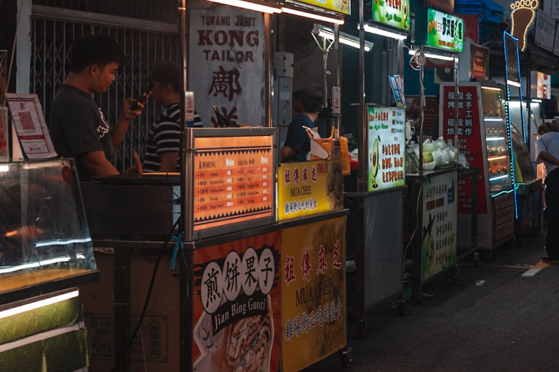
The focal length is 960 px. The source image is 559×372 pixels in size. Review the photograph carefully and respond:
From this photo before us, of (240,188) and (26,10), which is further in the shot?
(26,10)

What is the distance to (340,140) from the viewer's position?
746cm

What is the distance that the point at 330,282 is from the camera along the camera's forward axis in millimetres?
6697

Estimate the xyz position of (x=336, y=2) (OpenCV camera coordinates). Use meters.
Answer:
(0.42, -1.36, 7.04)

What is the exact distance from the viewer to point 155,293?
5.20m

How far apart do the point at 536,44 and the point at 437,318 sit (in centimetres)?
1486

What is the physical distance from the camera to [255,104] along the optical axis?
750 centimetres

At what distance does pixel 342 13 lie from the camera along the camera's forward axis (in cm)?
715

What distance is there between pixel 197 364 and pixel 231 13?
3414 mm

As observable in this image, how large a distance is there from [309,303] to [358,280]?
1451mm

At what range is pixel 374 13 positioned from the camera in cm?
806

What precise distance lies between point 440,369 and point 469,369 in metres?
0.20

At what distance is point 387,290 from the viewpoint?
8.21 meters

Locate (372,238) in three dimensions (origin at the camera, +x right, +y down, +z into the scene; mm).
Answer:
(772, 433, 7892)

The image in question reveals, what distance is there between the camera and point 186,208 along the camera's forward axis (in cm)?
497

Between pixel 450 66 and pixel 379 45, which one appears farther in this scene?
pixel 379 45

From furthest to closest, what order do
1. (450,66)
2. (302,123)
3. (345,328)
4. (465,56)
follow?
(465,56)
(450,66)
(302,123)
(345,328)

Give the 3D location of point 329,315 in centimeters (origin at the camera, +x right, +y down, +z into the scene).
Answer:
(35, 90, 665)

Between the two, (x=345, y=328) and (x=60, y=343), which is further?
(x=345, y=328)

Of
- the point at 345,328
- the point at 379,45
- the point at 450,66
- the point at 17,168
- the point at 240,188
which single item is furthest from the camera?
the point at 379,45

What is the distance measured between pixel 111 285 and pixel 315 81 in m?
10.0

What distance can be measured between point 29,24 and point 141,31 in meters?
2.40

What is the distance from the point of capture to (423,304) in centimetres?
917
